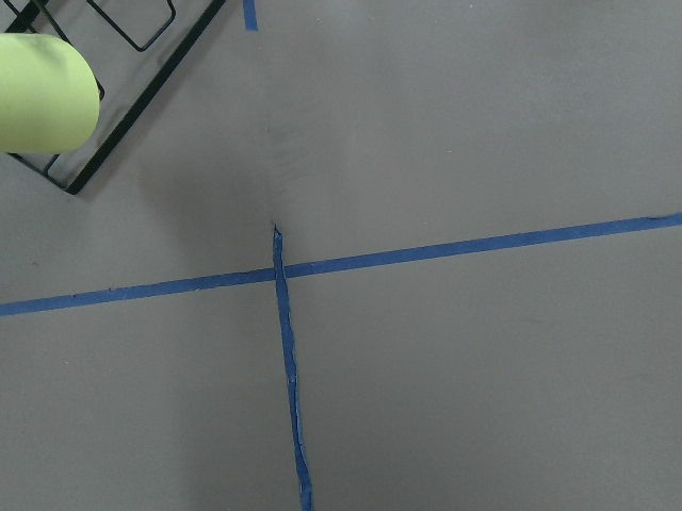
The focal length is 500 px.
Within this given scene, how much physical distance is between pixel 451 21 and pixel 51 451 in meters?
0.474

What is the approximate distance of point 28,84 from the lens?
279 mm

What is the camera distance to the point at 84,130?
1.055ft

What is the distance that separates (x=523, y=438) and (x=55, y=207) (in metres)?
0.415

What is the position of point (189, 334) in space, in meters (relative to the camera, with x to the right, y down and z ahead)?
(-0.120, 0.060, 0.392)

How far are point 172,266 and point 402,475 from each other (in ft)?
0.794

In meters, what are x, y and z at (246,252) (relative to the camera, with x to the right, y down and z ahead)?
(-0.076, -0.004, 0.398)

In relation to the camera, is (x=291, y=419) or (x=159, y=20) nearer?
(x=291, y=419)

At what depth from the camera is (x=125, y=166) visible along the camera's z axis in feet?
1.343

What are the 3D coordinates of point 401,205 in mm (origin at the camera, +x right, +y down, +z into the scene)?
(48, -42, 398)

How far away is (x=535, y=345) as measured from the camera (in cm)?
38.3

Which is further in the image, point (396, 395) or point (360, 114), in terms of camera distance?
point (360, 114)

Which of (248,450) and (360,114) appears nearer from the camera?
(248,450)

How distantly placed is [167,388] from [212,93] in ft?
0.797

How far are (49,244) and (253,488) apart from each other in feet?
0.835

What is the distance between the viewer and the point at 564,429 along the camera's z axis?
1.229ft

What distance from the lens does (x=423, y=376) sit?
38.3 centimetres

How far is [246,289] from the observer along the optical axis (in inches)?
15.54

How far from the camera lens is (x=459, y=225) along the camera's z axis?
1.296ft

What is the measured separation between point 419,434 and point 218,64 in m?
0.342

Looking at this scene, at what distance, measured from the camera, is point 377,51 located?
414mm
